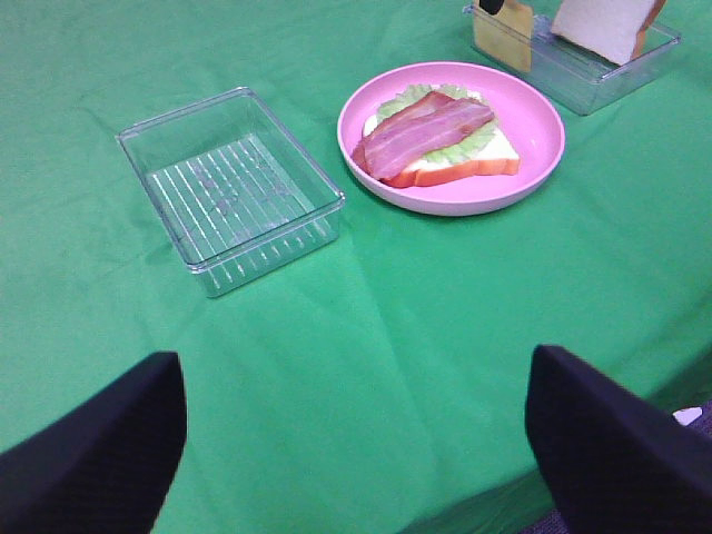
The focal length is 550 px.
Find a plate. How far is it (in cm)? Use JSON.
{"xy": [530, 121], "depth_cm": 54.6}
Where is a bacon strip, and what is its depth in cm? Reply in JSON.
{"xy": [394, 147], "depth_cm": 50.4}
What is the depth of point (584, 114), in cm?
57.0
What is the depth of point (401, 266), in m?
0.452
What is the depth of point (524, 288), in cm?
43.4
